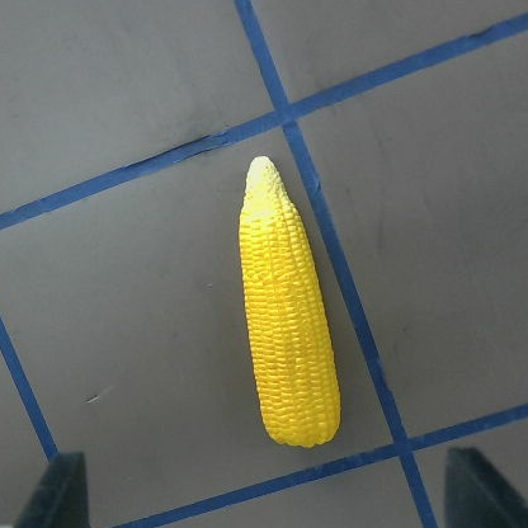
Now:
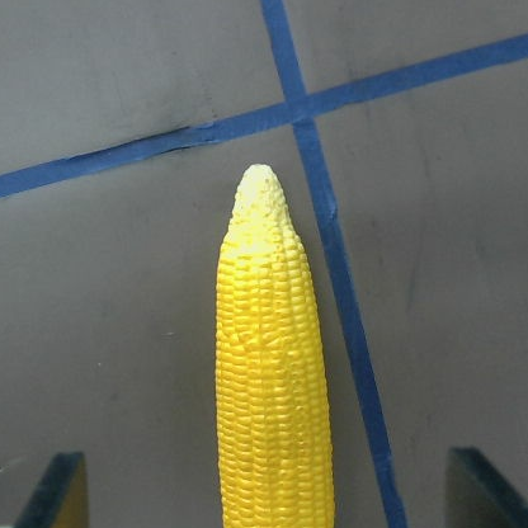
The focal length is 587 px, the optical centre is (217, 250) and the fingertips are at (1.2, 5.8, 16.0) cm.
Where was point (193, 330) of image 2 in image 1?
[226, 281]
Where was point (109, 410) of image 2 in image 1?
[172, 345]
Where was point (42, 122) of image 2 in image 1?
[106, 143]
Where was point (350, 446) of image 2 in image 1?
[349, 355]
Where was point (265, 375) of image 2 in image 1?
[279, 299]
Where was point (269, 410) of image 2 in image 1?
[283, 323]
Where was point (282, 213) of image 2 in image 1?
[279, 188]
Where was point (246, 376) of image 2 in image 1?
[266, 302]
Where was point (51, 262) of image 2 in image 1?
[120, 241]
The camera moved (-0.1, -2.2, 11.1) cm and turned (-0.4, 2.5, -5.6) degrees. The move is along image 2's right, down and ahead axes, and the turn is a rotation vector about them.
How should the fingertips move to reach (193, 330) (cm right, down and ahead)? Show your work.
Match in image 1: (226, 281)
Lens distortion: small
With the camera's turn undone = (226, 281) rotated by (0.4, -2.5, 5.6) degrees = (198, 276)
Disparity in y = 276 - 330 = -54 px
Pixels from centre = 276 - 250 = 26 px
Depth = (focal length * move down - pixels from centre * move ahead) / disparity = (587 * (-2.2) - 26 * 11.1) / (-54) = (-1291.4 - 288.6) / (-54) = -1580 / (-54) = 29.3 cm
Right of the camera = (x - centre x) * depth / focal length = (193 - 217) * 29.3 / 587 = -1.2 cm
Down from the camera = (y - centre y) * depth / focal length = (330 - 250) * 29.3 / 587 = 4.0 cm
Offset = (right, down, depth) - fingertips = (-1.2, 4.0, 29.3) - (1.2, 5.8, 16.0) = (-2.4, -1.8, 13.3) cm
If I closed now, would that point be between the fingertips? no
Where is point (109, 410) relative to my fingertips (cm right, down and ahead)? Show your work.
Match in image 1: (172, 345)
Lens distortion: small
With the camera's turn undone = (172, 345) rotated by (0.4, -2.5, 5.6) degrees = (137, 335)
Disparity in y = 335 - 410 = -75 px
Pixels from centre = 335 - 250 = 85 px
Depth = (focal length * move down - pixels from centre * move ahead) / disparity = (587 * (-2.2) - 85 * 11.1) / (-75) = (-1291.4 - 943.5) / (-75) = -2234.9 / (-75) = 29.8 cm
Right of the camera = (x - centre x) * depth / focal length = (109 - 217) * 29.8 / 587 = -5.5 cm
Down from the camera = (y - centre y) * depth / focal length = (410 - 250) * 29.8 / 587 = 8.1 cm
Offset = (right, down, depth) - fingertips = (-5.5, 8.1, 29.8) - (1.2, 5.8, 16.0) = (-6.7, 2.3, 13.8) cm
If I closed now, would that point be between the fingertips? no
